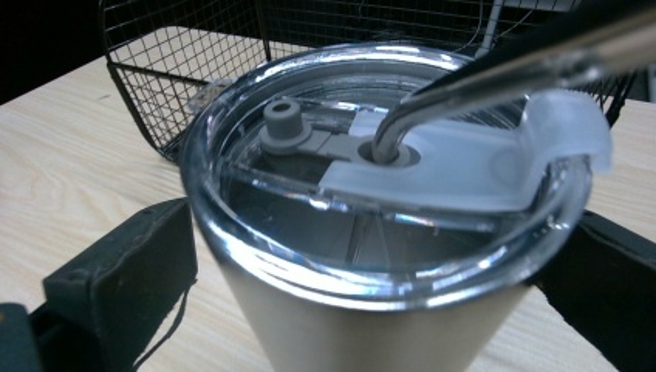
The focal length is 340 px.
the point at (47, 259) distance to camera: 256 mm
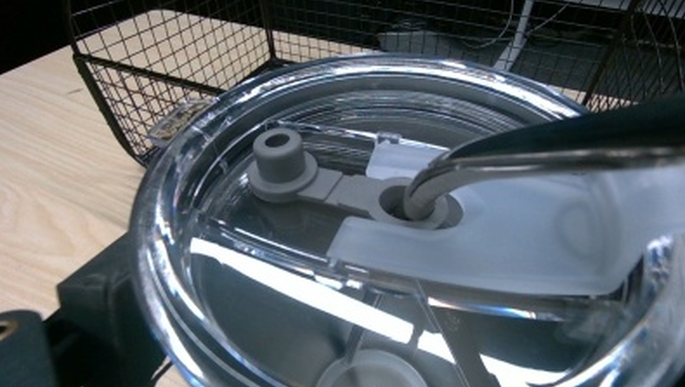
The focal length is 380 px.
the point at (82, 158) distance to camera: 329 mm
